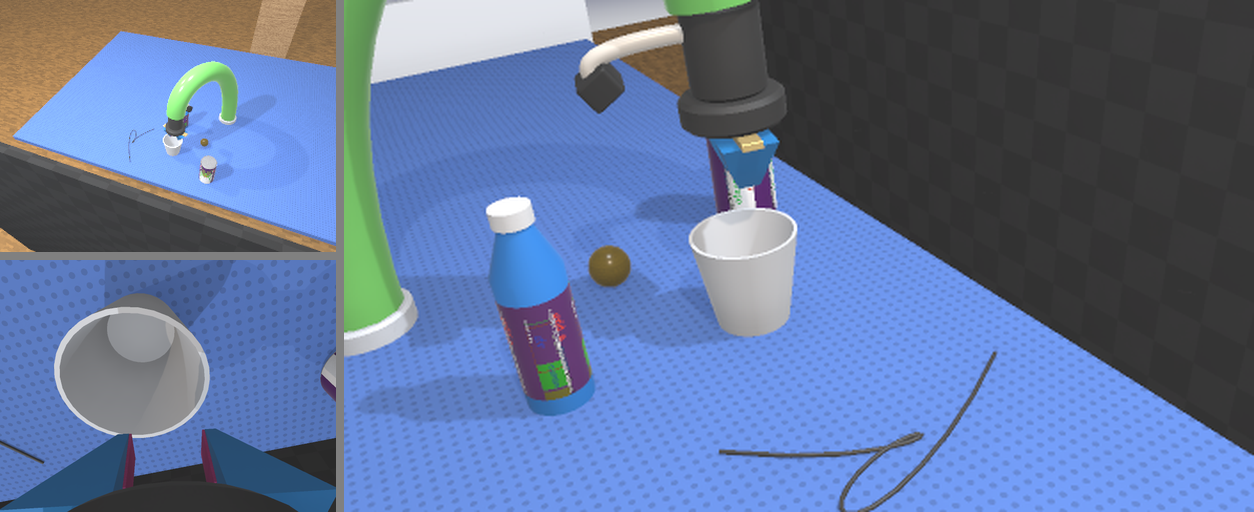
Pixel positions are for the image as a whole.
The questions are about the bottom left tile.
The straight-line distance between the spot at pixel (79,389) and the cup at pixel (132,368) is 0.064 metres.
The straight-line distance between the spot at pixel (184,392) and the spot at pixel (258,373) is 0.105 metres.
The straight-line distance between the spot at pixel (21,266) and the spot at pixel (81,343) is 0.085 metres.
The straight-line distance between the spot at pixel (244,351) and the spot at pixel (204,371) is 0.101 metres.
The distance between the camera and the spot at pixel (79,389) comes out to 0.166 metres.
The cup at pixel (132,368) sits 0.221 metres from the camera.
